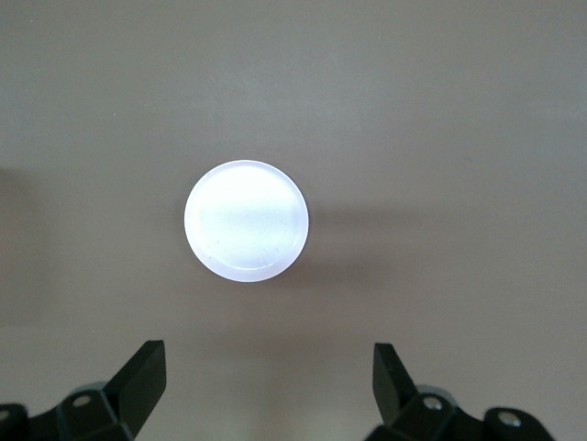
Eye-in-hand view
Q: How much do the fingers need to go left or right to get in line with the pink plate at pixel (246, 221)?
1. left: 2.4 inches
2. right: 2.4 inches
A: 1. left: 2.4 inches
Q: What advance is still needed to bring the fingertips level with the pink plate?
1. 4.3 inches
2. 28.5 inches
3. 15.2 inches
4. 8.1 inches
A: 3. 15.2 inches
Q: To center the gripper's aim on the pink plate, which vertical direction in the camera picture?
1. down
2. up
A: 2. up
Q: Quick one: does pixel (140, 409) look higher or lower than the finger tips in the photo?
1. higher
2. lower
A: 2. lower
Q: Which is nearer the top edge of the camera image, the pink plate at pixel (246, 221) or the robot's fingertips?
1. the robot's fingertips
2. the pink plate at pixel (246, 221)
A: 2. the pink plate at pixel (246, 221)
